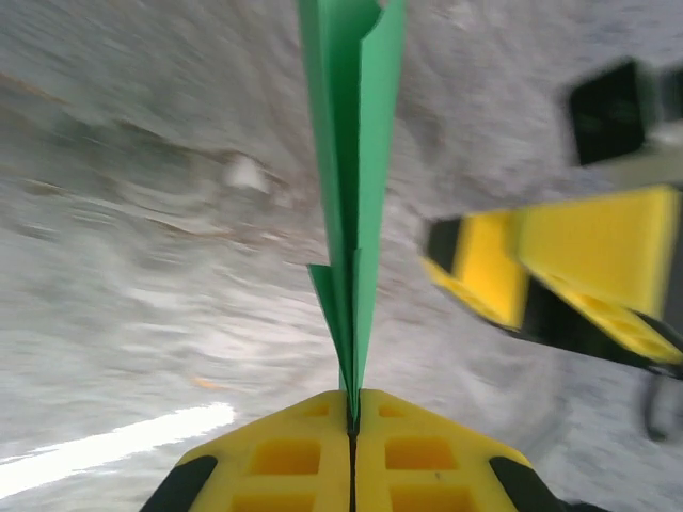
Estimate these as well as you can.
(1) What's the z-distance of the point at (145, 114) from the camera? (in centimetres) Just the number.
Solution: 18.8
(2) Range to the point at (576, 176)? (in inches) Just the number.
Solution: 26.3
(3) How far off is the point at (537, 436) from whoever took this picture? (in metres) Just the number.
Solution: 0.610
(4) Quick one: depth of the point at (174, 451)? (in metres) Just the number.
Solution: 0.208
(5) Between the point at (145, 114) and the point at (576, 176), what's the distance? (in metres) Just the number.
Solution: 0.668
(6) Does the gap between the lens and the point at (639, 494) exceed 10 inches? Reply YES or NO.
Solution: YES
